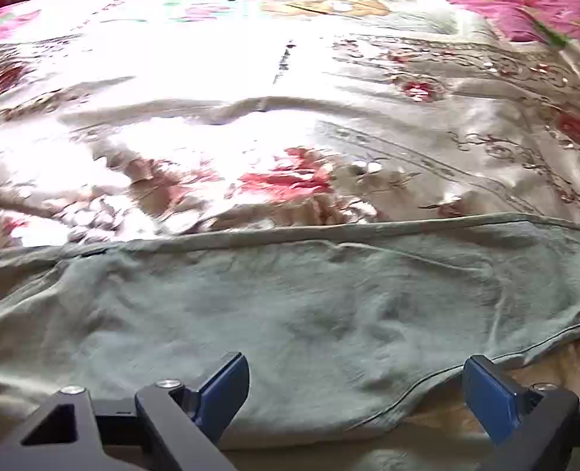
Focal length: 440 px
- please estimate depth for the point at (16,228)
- Its depth is about 36.5 centimeters.
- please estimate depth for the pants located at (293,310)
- Its depth is about 32.7 centimeters.
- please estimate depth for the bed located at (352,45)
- Its depth is about 68.4 centimeters.
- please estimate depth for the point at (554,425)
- Its depth is about 7.0 centimeters.
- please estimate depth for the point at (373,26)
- Its depth is about 75.8 centimeters.
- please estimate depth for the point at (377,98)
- Its depth is about 56.7 centimeters.
